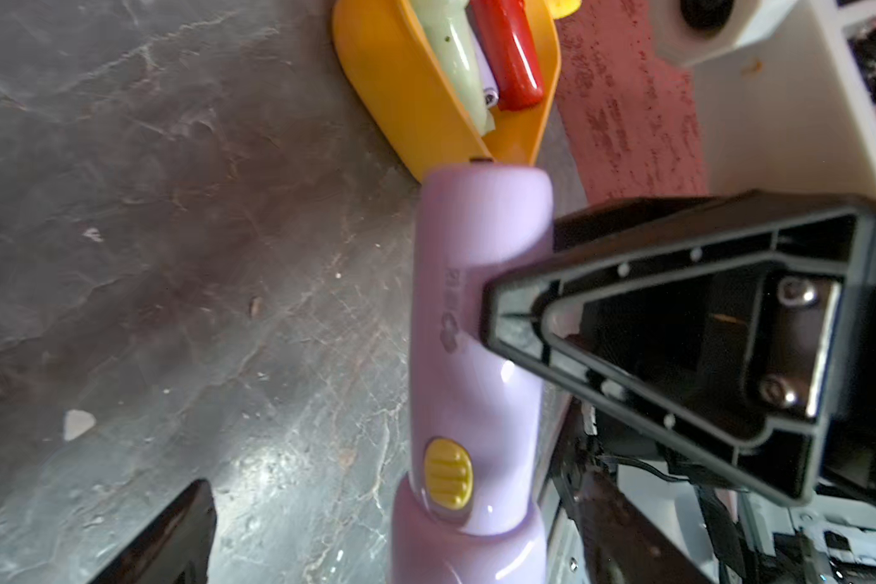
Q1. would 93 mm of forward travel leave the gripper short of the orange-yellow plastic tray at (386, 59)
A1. yep

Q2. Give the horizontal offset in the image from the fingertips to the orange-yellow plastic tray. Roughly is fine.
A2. left: 6 mm

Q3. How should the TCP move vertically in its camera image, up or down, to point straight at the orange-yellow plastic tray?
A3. up

